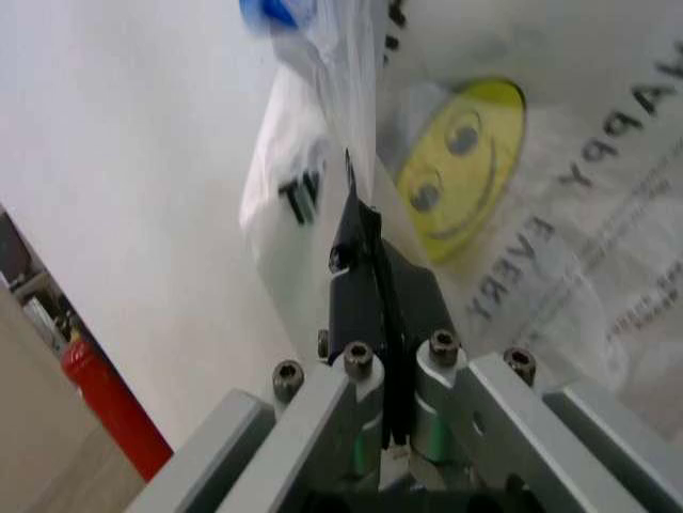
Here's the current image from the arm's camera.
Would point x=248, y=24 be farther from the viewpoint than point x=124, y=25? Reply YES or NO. NO
